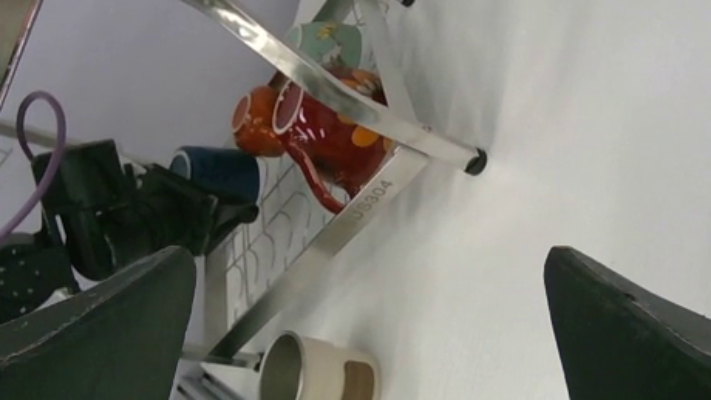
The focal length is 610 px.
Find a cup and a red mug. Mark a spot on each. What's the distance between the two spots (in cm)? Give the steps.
Cup: pixel (316, 382), depth ≈ 48.4 cm
Red mug: pixel (333, 150), depth ≈ 52.2 cm
Offset in the image plane ≈ 18.7 cm
Depth offset = 52.2 − 48.4 = 3.8 cm
Straight-line distance = √(offset in the image plane² + depth offset²) = √(18.7² + 3.8²) = 19.1 cm
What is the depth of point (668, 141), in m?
0.375
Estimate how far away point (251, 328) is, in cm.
62.6
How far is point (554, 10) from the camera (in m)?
0.495
